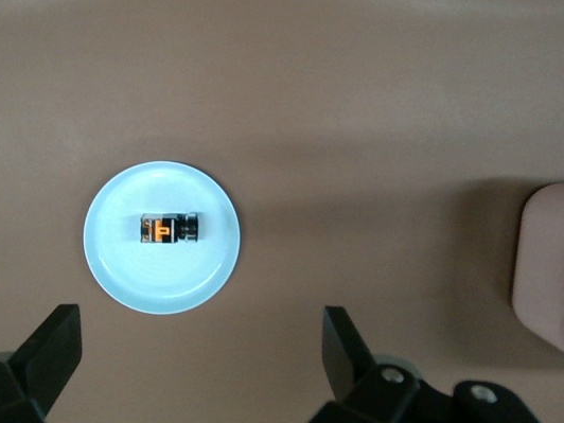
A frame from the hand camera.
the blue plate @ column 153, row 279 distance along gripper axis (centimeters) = 33.6
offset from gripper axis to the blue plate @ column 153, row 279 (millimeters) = 83 left, 99 down
